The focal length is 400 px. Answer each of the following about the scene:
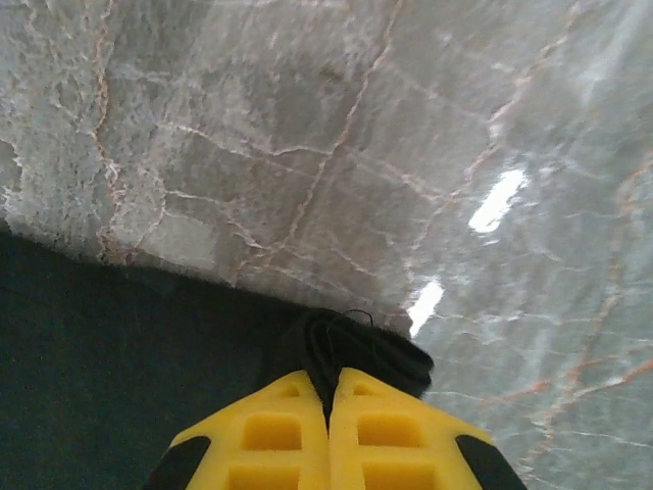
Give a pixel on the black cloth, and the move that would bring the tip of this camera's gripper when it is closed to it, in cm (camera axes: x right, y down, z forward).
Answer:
[357,342], offset (0.7, -0.9, 0.9)

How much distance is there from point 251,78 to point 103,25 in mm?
31

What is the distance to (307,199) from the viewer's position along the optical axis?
9.5cm

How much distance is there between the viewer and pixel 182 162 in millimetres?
90

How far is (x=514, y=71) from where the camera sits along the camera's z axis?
8.8 centimetres

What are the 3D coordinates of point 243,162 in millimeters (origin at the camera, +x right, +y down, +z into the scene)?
(-20, -18, 91)

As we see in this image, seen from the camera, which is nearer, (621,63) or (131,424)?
(621,63)

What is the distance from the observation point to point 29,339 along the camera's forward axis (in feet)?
0.34

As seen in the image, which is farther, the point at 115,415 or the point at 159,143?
the point at 115,415

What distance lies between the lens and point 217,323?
4.09 inches

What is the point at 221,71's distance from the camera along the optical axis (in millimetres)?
85

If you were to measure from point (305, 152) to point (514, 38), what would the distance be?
0.169 ft

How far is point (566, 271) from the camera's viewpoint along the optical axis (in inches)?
4.09

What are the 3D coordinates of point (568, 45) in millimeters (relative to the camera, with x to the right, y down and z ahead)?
(52, -43, 86)

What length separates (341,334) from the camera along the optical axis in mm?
101

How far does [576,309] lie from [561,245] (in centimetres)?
2.0

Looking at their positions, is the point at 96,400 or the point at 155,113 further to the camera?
the point at 96,400

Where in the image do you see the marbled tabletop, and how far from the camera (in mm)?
(306, 123), 89 mm
